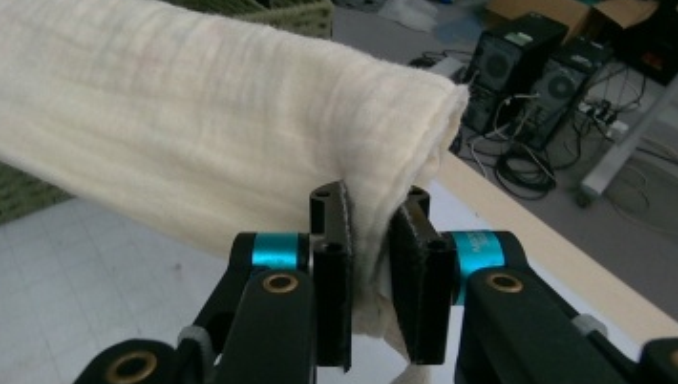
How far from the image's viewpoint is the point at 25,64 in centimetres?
13.9

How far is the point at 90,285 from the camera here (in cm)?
27.5

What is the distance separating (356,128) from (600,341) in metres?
0.064

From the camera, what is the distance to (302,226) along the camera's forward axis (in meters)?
0.124

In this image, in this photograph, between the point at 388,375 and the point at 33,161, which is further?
the point at 388,375

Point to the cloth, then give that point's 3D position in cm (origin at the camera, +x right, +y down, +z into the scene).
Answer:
(167, 117), at (-5.3, -2.3, 12.6)

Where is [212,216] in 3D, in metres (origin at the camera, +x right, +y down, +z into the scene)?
(-0.040, 0.008, 0.130)

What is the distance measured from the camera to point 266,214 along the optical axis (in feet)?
0.415

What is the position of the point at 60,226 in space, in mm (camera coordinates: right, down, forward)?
(-211, 26, 304)

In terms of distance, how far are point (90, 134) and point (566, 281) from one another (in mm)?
359

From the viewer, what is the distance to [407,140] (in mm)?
96

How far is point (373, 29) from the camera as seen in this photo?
2259 millimetres

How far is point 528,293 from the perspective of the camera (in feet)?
0.212

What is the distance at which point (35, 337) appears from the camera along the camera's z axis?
24.5 centimetres

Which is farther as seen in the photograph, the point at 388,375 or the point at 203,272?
the point at 203,272

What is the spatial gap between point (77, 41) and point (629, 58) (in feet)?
9.437

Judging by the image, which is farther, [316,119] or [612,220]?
[612,220]

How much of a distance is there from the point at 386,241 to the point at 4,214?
0.322 metres
